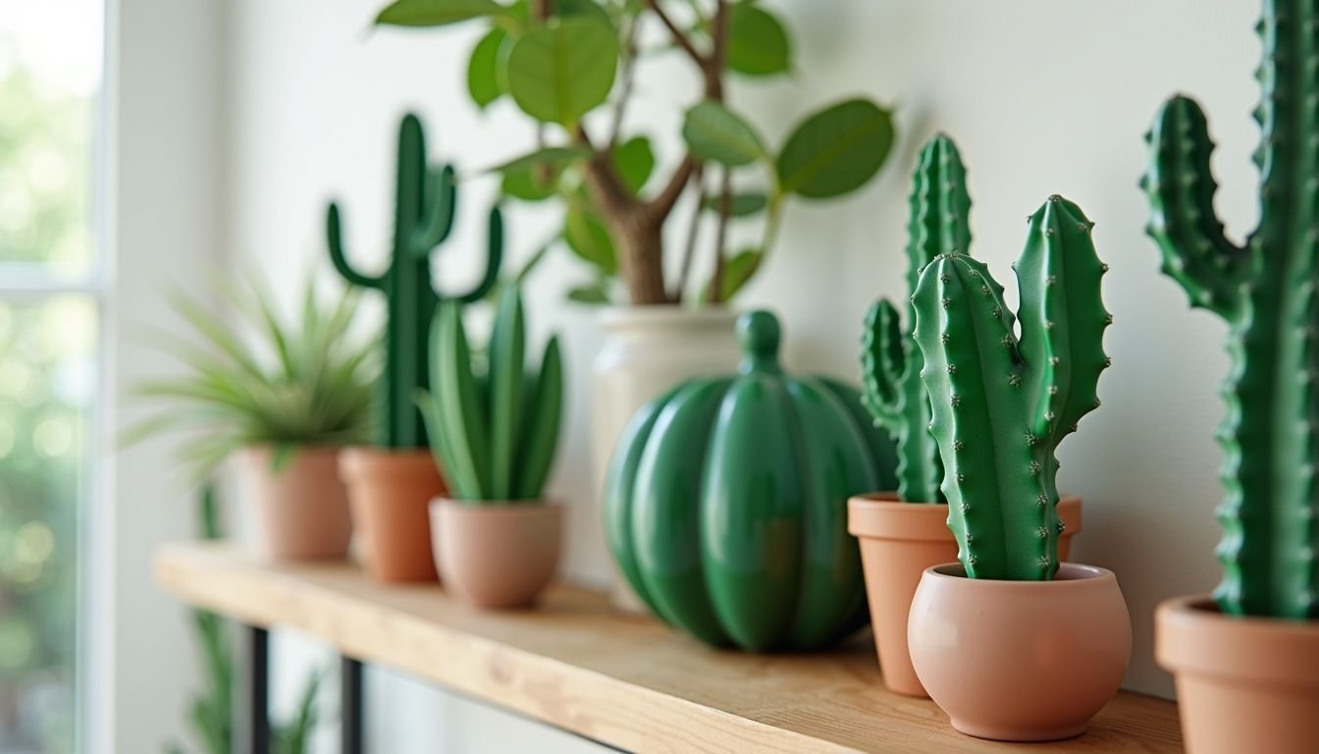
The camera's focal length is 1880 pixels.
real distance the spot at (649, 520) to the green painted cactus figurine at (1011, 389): 24.1 cm
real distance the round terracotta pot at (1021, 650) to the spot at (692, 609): 23.4 cm
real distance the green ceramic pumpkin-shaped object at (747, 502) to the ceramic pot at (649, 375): 17.6 cm
